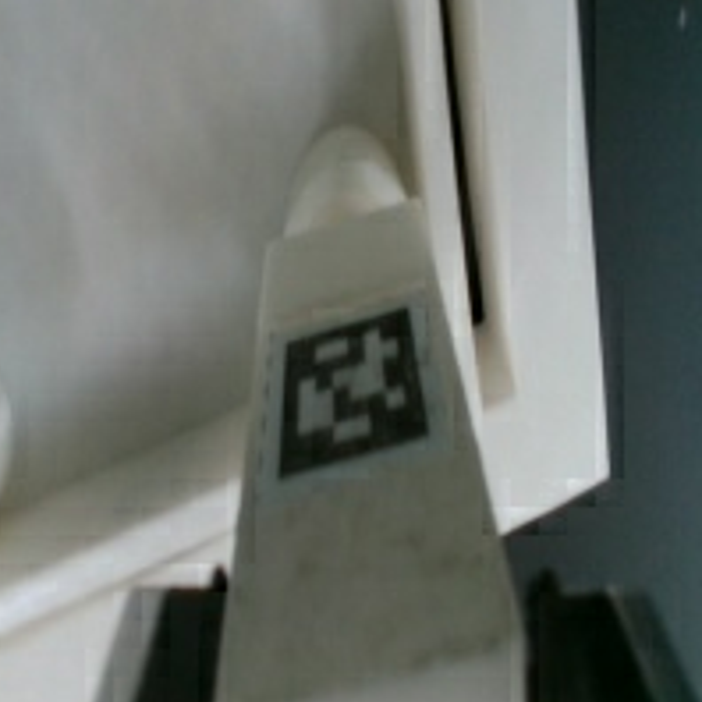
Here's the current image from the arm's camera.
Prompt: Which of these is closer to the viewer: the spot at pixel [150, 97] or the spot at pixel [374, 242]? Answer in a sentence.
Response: From the camera's viewpoint, the closer of the spot at pixel [150, 97] and the spot at pixel [374, 242] is the spot at pixel [374, 242].

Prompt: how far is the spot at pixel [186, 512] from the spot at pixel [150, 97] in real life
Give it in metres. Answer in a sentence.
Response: A straight line from the spot at pixel [150, 97] to the spot at pixel [186, 512] would be 0.059 m long.

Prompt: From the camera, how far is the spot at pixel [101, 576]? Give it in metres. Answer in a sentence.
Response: The camera sees the spot at pixel [101, 576] at a depth of 0.138 m.

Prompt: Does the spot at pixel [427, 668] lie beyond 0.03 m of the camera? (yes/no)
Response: yes

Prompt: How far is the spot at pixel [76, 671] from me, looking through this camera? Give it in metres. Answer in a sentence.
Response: In this image, the depth of the spot at pixel [76, 671] is roughly 0.142 m.

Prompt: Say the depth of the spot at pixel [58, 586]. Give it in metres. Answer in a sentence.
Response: Measured from the camera, the spot at pixel [58, 586] is 0.138 m away.

